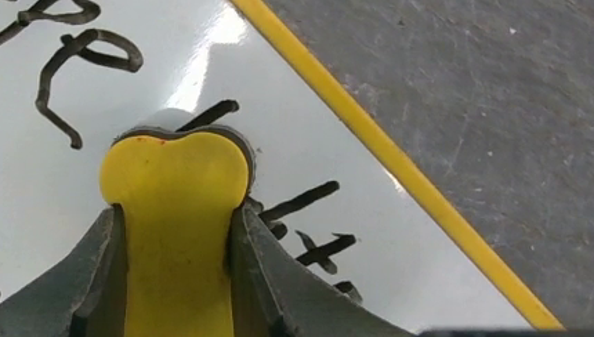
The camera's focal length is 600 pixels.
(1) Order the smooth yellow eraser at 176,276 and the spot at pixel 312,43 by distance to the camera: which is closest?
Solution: The smooth yellow eraser at 176,276.
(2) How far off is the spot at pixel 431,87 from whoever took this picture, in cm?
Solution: 39.2 cm.
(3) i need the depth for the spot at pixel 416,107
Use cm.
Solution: 38.2 cm.
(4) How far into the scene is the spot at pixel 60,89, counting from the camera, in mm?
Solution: 149 mm.
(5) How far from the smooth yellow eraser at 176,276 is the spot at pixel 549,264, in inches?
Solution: 12.6 in.
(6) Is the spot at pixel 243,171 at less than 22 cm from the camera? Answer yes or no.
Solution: Yes.
